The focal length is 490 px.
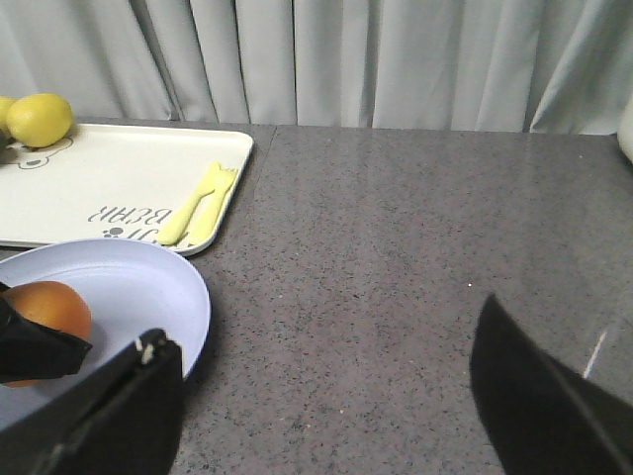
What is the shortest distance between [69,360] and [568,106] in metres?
0.696

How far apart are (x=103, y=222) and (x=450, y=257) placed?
362 mm

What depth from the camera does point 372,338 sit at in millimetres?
397

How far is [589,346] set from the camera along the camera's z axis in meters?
0.392

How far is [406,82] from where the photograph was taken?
0.681 meters

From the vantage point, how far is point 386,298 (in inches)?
17.12

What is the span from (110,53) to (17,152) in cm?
18.9

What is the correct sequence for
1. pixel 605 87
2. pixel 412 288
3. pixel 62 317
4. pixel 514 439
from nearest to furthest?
pixel 514 439 < pixel 62 317 < pixel 412 288 < pixel 605 87

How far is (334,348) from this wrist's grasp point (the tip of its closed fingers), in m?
0.280

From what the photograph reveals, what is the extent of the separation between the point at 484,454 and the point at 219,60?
57.9 cm

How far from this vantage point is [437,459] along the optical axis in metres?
0.317

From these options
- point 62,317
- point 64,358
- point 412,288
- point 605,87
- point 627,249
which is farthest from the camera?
point 605,87

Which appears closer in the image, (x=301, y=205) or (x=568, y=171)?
(x=301, y=205)

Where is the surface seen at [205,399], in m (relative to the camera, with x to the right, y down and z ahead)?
(-0.078, 0.124, 0.352)

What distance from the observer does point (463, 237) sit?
1.665 ft

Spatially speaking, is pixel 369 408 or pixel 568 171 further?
pixel 568 171

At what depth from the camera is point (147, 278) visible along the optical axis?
0.438 metres

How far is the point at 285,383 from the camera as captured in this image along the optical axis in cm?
36.3

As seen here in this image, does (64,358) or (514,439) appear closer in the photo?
(514,439)

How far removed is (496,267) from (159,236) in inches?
13.12

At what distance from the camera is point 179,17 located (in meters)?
0.650

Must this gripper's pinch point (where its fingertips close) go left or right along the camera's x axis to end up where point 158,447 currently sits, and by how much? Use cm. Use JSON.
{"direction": "left", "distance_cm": 3.5}

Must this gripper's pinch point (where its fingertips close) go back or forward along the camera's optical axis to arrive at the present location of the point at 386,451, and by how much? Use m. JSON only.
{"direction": "forward", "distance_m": 0.204}

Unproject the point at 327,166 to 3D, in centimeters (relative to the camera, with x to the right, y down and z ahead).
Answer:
(1.9, -7.6, 62.6)

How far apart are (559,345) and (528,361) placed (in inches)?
13.70

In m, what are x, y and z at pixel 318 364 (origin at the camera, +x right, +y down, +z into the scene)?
(0.004, 0.107, 0.376)

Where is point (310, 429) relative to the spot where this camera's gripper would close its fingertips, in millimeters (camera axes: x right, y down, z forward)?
(-5, 107, 217)
